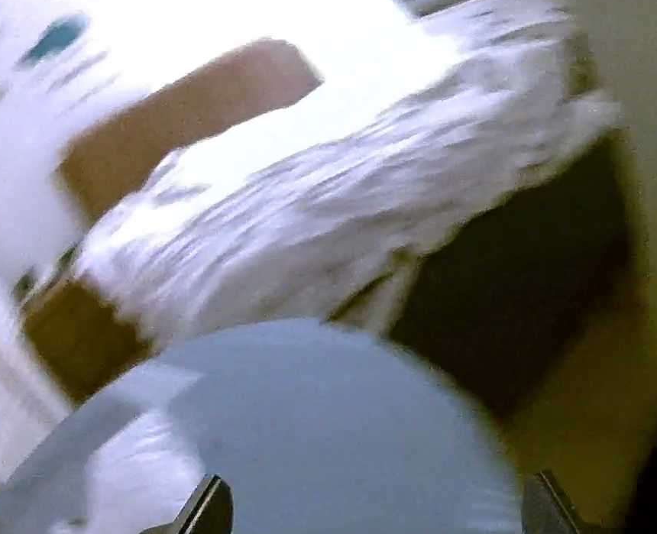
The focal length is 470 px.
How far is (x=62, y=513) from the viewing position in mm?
320

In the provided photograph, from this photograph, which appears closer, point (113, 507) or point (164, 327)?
point (113, 507)

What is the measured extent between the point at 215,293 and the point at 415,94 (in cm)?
122.4

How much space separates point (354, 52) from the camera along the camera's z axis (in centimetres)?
249.0

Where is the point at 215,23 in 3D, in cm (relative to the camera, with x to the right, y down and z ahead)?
(-69.1, -148.8, 253.0)

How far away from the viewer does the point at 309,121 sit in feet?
6.958

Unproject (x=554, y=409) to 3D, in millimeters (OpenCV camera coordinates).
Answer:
(429, 258, 798)

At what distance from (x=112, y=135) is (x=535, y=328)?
2.274 m

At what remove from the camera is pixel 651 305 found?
536mm

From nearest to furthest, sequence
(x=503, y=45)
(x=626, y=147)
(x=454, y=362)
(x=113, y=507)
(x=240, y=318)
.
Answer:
(x=113, y=507)
(x=626, y=147)
(x=240, y=318)
(x=454, y=362)
(x=503, y=45)

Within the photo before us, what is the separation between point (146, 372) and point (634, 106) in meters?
0.568

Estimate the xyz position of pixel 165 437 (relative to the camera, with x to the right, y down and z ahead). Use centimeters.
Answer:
(-12.3, 12.0, 31.8)

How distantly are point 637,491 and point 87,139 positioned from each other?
2618 millimetres

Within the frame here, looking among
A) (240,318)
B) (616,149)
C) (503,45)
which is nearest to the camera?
(240,318)

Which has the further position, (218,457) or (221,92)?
(221,92)

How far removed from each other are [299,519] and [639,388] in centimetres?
79.5

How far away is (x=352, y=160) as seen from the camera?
1.316 m

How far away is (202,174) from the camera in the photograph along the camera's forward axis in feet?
6.802

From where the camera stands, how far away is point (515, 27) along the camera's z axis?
1.282m

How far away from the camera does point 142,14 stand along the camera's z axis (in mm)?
2321

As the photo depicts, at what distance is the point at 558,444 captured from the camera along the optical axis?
73.0cm

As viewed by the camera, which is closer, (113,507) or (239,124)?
(113,507)

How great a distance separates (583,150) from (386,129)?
72.3cm
